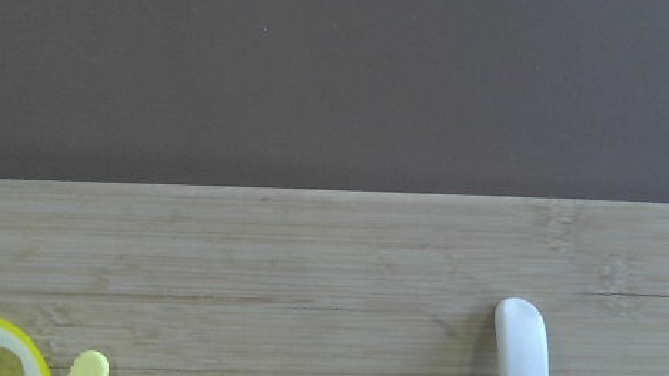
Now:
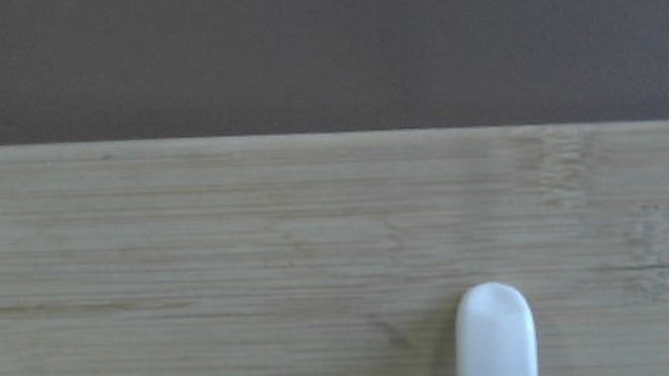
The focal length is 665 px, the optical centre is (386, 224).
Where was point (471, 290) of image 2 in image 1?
[503, 302]
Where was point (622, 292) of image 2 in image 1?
[595, 308]
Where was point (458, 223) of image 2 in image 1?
[493, 257]
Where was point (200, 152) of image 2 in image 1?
[328, 199]
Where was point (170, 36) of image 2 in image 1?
[303, 117]
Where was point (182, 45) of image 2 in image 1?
[310, 123]
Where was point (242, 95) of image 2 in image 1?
[349, 160]
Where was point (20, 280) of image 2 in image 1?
[197, 278]
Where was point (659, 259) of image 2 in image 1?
[619, 289]
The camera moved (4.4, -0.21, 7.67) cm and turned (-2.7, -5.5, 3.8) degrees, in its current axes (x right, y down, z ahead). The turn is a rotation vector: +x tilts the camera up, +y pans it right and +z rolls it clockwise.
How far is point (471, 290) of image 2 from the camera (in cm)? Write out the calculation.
In image 1: (503, 302)
Lens distortion: small
Without the rotation = (503, 302) rotated by (2.7, 5.5, -3.8) degrees = (573, 262)
Parallax in x = 573 - 471 = 102 px
Pixels from centre = 573 - 386 = 187 px
Depth = (focal length * move right - pixels from centre * move ahead) / parallax = (665 * 4.4 - 187 * 7.67) / 102 = (2926 - 1434.29) / 102 = 1491.71 / 102 = 14.6 cm
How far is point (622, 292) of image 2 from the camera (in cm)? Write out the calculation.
In image 1: (595, 308)
Lens distortion: small
Without the rotation = (595, 308) rotated by (2.7, 5.5, -3.8) degrees = (671, 262)
Parallax in x = 671 - 622 = 49 px
Pixels from centre = 671 - 386 = 285 px
Depth = (focal length * move right - pixels from centre * move ahead) / parallax = (665 * 4.4 - 285 * 7.67) / 49 = (2926 - 2185.95) / 49 = 740.05 / 49 = 15.1 cm
